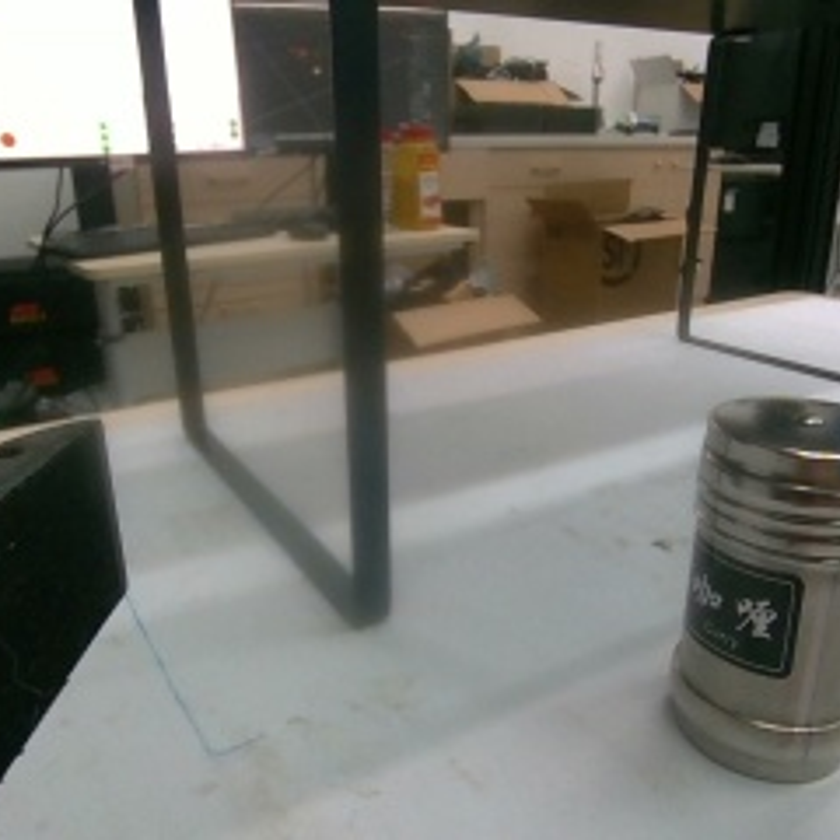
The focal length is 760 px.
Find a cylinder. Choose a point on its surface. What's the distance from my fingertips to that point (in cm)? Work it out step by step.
Where the fingertips would meet: at (478, 471), depth: about 11.4 cm
Cylinder: at (775, 642), depth: about 16.0 cm
Forward = object depth - fingertip depth = 16.0 - 11.4 = 4.6 cm
Right of the fingertips: about 6.7 cm
Down from the fingertips: about 3.9 cm
Straight-line distance = sqrt(forward^2 + right^2 + down^2) = sqrt(4.6^2 + 6.7^2 + 3.9^2) = 9.0 cm
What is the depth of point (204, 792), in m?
0.17
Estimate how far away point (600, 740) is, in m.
0.18
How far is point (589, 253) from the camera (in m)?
2.85
